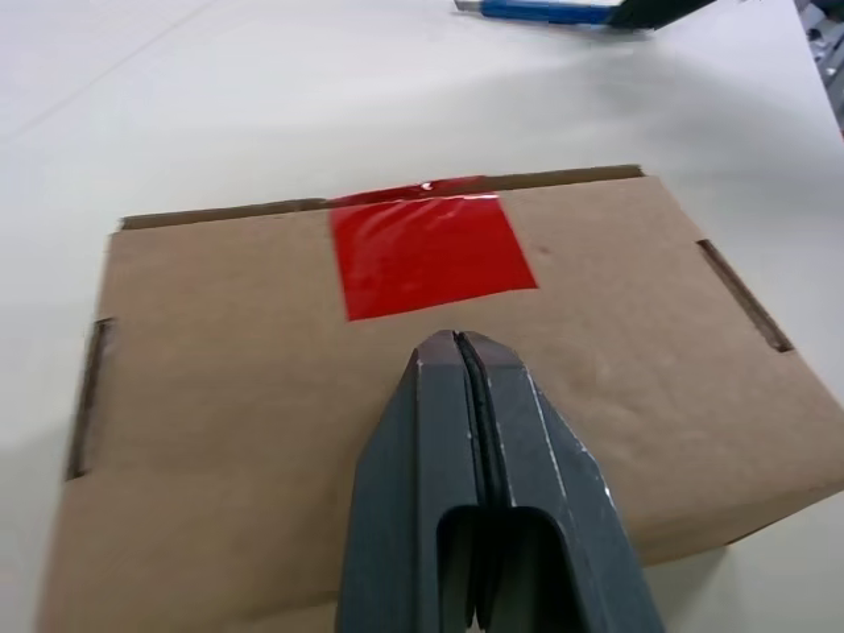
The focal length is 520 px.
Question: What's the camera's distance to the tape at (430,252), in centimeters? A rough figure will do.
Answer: 12 cm.

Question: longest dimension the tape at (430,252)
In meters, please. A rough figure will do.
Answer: 0.04 m.

